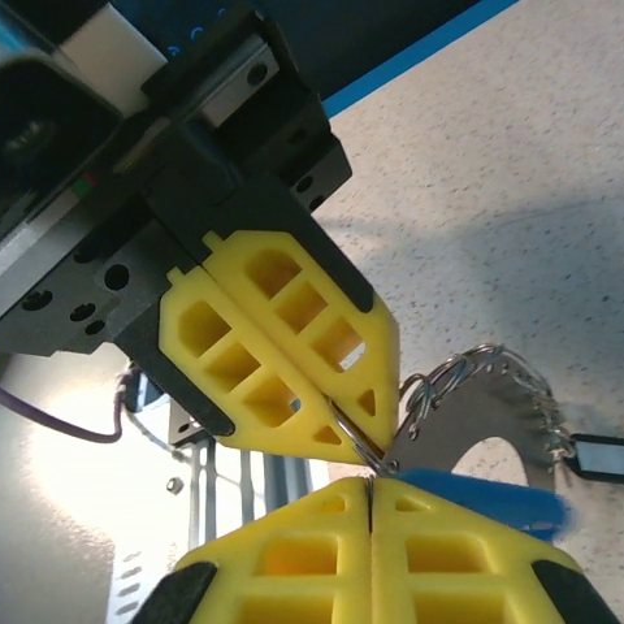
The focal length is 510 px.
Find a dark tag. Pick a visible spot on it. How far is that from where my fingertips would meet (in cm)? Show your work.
Where the fingertips would meet: at (372, 506), depth: about 9.3 cm
Dark tag: at (610, 460), depth: about 23.3 cm
Ahead = object depth - fingertip depth = 23.3 - 9.3 = 14.0 cm
Right of the fingertips: about 11.2 cm
Down from the fingertips: about 3.1 cm
Total distance = sqrt(ahead^2 + right^2 + down^2) = sqrt(14.0^2 + 11.2^2 + 3.1^2) = 18.2 cm
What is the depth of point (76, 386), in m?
0.509
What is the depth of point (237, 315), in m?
0.116
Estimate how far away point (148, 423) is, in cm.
41.9
